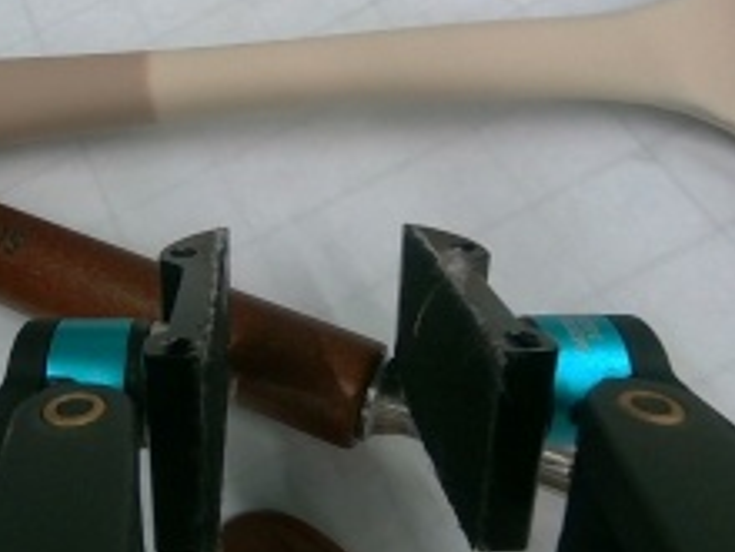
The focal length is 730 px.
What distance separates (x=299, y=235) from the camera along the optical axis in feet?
0.456

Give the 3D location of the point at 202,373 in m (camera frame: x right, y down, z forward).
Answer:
(-0.016, 0.009, 0.068)

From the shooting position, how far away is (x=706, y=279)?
132 millimetres

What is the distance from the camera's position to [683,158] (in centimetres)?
14.1

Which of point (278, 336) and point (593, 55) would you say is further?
point (593, 55)

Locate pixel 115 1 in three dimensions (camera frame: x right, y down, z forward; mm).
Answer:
(-61, -66, 167)

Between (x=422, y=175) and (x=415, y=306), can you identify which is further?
(x=422, y=175)

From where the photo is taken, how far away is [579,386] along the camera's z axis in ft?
0.259

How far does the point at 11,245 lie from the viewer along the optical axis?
4.90 inches

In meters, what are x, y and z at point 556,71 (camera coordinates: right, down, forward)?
(0.033, -0.036, 0.135)

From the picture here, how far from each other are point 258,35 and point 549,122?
6.4 centimetres

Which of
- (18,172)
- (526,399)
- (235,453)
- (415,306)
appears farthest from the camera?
(18,172)

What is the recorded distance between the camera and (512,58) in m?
0.134

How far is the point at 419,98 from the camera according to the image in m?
0.139

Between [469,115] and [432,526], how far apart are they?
0.077 metres

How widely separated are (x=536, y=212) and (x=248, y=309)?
62 mm

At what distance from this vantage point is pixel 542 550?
116 millimetres

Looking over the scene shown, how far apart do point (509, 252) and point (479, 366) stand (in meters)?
0.062

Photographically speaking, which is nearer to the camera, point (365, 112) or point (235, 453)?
point (235, 453)

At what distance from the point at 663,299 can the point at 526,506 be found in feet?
0.213

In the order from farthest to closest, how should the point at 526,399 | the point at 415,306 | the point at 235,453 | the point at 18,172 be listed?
the point at 18,172 > the point at 235,453 > the point at 415,306 > the point at 526,399

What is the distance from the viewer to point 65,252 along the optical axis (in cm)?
11.2
